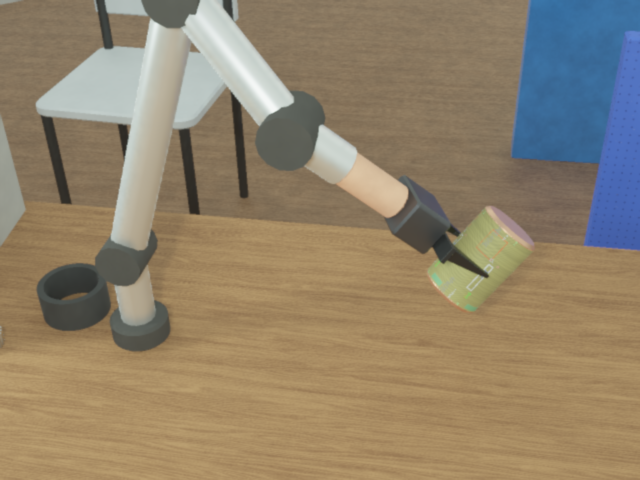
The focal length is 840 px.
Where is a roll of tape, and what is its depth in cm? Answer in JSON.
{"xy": [72, 285], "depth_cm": 122.1}
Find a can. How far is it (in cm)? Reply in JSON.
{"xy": [488, 252], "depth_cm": 93.9}
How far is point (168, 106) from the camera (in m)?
0.923
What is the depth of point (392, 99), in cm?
317.8
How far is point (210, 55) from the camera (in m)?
0.844
